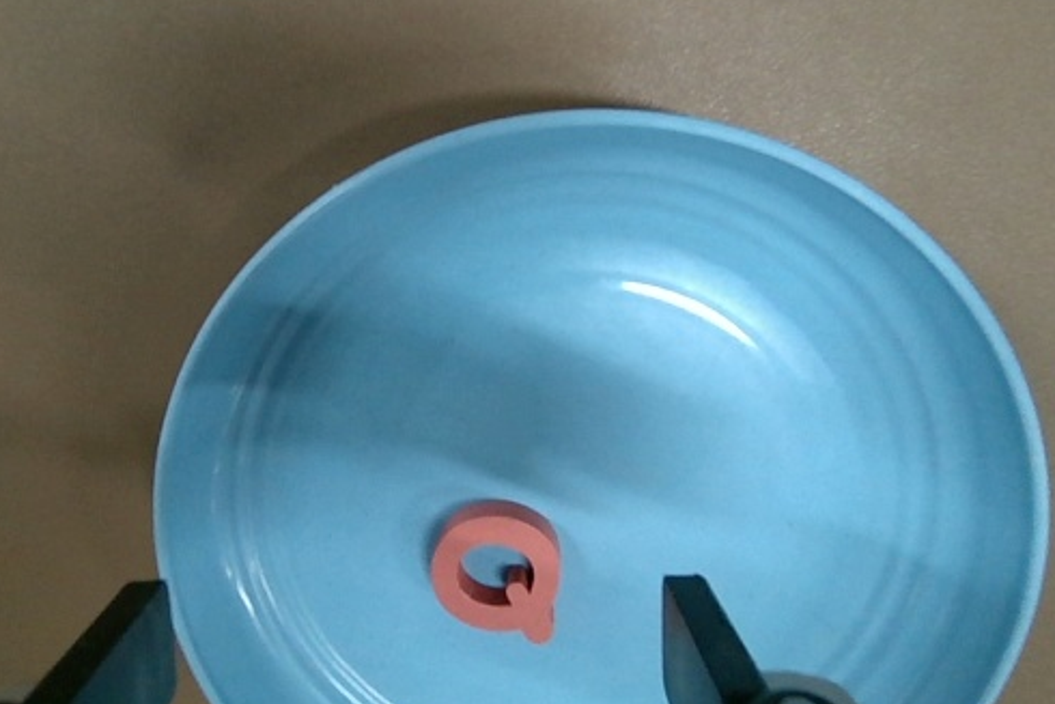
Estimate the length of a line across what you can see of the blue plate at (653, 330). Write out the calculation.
Physical size ≈ 19.0 cm
Edge pixels: (160, 454), (1043, 454)
Size in pixels = 1043 − 160 = 883 px
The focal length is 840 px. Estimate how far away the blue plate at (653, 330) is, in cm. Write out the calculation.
Distance from the camera = focal length × physical size / size in pixels = 840 × 19.0 / 883 = 18.1 cm
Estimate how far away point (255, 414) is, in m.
0.20
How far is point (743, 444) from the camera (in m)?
0.20
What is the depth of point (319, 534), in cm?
21.0
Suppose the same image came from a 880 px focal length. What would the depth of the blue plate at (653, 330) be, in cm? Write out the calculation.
Distance from the camera = focal length × physical size / size in pixels = 880 × 19.0 / 883 = 18.9 cm
